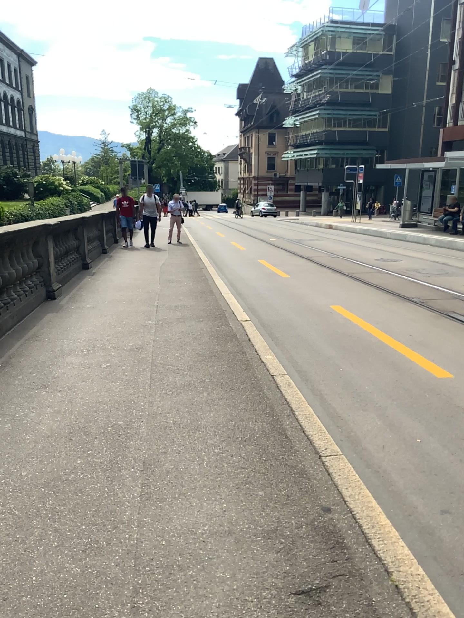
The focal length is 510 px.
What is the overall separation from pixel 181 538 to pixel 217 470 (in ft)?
1.92

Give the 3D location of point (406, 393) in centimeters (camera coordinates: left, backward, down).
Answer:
(-144, -422, 75)

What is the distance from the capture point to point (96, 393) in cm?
384

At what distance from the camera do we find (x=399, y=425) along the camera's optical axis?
142 inches

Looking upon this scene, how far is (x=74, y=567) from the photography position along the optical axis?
202cm

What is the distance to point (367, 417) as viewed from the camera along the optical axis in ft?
12.2

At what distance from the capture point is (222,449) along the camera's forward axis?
9.88 feet

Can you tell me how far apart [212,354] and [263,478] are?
7.24ft

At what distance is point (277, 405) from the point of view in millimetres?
3684

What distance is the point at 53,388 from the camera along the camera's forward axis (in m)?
3.95

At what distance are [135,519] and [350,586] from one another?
98cm

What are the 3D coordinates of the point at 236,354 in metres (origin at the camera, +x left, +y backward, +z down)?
(-0.06, -4.87, 0.50)

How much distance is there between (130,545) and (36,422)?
4.79ft

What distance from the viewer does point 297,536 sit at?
2.23m

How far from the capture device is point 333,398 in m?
4.08

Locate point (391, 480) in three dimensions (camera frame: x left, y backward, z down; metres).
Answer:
(-0.90, -2.88, 1.00)

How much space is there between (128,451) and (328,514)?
3.93ft

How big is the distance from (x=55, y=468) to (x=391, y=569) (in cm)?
175
